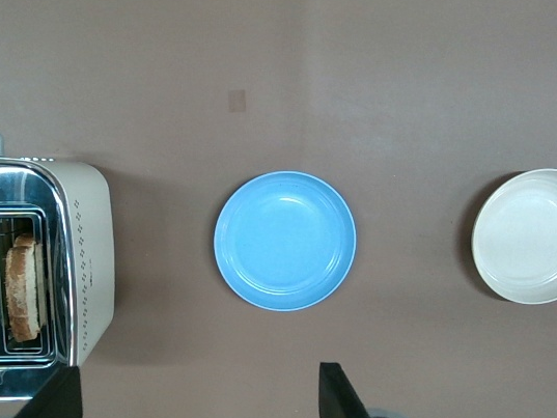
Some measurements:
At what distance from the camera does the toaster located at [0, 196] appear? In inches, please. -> Its depth is about 14.9 in.
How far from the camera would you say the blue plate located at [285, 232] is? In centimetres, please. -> Somewhere near 57.6 cm.
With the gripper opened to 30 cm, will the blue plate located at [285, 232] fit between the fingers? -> Yes.
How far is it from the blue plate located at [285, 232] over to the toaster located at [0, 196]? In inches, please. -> It's about 14.2 in.
